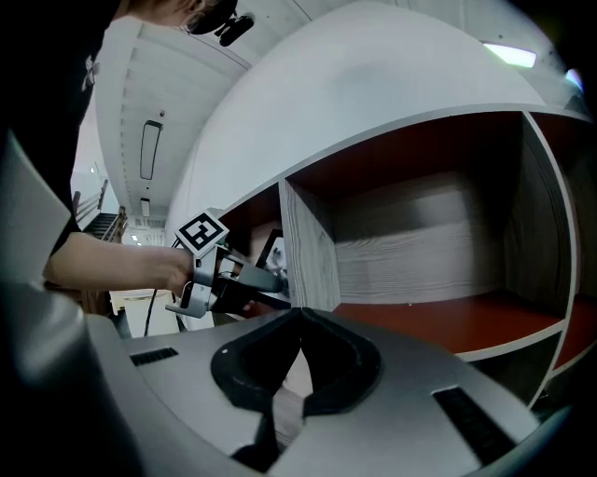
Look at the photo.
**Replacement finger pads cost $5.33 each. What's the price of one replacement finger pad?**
One replacement finger pad costs $5.33.

**Quick one: depth of the spot at (284, 228)?**
Estimated at 17.1 centimetres.

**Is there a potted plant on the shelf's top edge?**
No

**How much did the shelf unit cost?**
Can't tell from the photo

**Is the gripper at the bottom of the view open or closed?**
Looks closed, tips together

**Need depth of the spot at (347, 151) from the camera.**
It's about 13.3 centimetres away.

